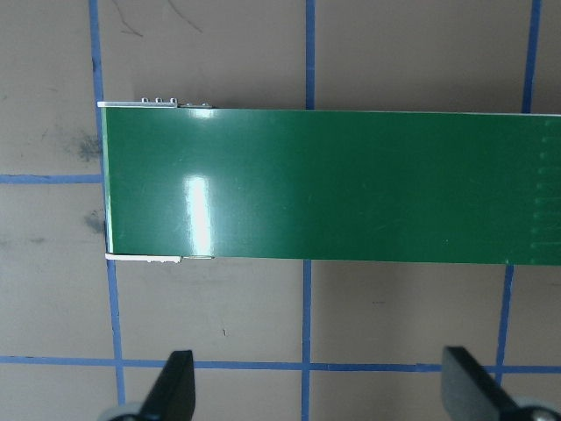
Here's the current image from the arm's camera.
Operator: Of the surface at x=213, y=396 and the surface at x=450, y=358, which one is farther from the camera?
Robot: The surface at x=213, y=396, it's more distant.
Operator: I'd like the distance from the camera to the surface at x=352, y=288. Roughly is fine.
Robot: It's about 493 mm away.
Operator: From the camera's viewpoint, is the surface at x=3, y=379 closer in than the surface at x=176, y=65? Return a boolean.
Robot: False
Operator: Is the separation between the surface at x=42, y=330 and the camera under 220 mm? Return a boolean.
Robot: False
